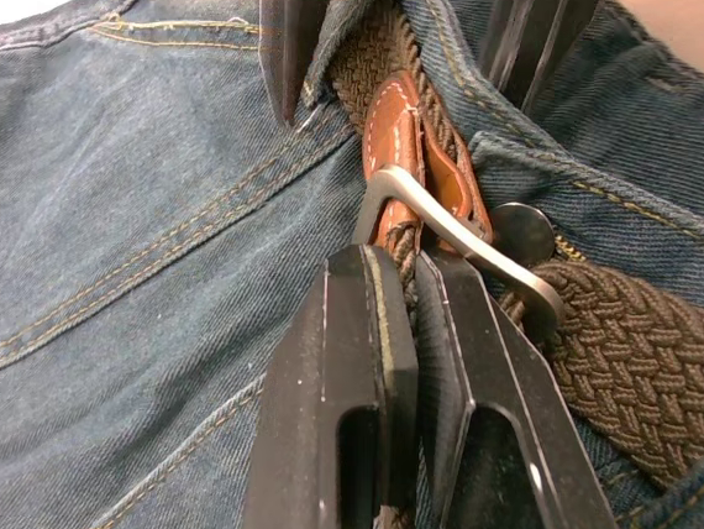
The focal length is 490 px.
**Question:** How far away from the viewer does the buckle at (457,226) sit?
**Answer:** 7.9 centimeters

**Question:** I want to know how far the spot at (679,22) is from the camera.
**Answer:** 13.3 centimeters

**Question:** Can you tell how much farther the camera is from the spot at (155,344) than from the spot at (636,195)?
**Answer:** 5.6 centimeters

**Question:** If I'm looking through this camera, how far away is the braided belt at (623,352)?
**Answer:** 7.7 centimeters

